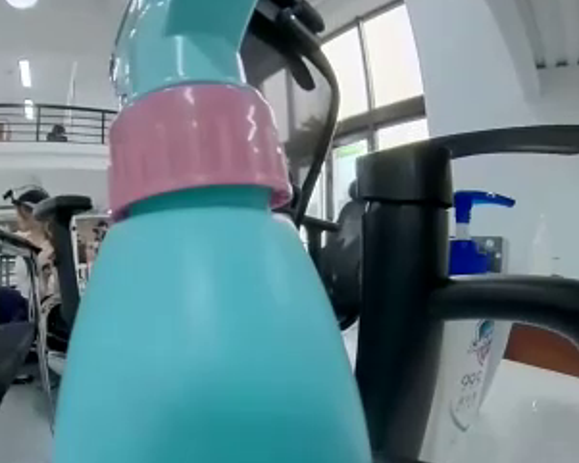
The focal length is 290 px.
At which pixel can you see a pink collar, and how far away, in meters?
(191, 139), 0.073 meters

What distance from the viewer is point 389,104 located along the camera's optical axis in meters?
4.104

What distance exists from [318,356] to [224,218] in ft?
0.130

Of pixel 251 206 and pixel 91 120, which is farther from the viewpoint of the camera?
pixel 91 120

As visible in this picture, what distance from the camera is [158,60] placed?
8.4 cm

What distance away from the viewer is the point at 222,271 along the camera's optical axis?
6.2cm

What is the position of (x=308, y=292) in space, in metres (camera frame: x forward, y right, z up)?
(0.073, 0.005, -0.015)

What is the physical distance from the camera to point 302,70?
2.032 ft

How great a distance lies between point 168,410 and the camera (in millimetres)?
45

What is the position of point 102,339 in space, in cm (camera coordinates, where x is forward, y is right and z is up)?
(5.3, -4.2, -2.3)

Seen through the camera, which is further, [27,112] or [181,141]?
[27,112]

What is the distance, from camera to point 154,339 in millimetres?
52

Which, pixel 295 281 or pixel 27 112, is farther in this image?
pixel 27 112

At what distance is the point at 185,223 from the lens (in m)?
0.067

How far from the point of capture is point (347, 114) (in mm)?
4621

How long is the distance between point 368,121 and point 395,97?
0.513 metres

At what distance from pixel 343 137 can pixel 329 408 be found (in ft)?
16.326

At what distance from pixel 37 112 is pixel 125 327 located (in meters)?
6.191
